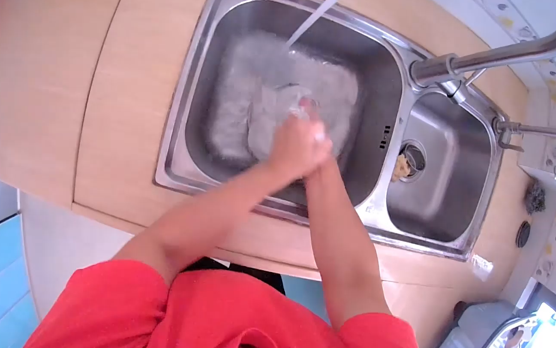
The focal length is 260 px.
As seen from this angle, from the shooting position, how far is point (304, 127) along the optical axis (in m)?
0.37

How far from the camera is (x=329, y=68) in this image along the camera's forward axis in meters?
0.55

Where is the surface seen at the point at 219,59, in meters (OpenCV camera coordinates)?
(-0.116, -0.238, 0.496)

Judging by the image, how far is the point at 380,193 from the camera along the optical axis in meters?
0.45

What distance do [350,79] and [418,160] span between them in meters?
0.29

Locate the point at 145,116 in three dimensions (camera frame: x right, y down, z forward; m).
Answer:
(-0.207, -0.094, 0.371)

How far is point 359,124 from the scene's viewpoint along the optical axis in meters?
0.56

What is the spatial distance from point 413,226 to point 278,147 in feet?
1.45

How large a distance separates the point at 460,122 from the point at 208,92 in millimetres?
643

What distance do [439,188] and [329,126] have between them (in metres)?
0.35

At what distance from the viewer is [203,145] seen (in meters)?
0.51

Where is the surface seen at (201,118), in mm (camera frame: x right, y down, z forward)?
(-152, -113, 509)

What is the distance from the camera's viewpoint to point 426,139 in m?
0.64

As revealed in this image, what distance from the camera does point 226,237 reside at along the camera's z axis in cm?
36.5

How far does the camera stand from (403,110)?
17.11 inches

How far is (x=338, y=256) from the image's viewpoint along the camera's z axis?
332 millimetres
